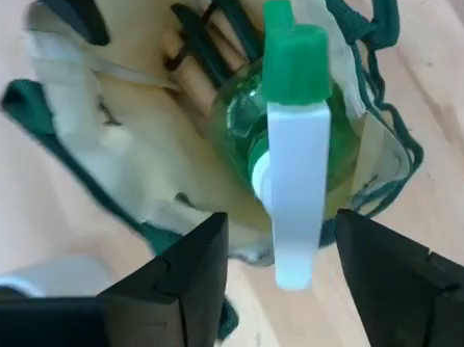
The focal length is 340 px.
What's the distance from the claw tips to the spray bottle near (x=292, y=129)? Something like 3.6cm.
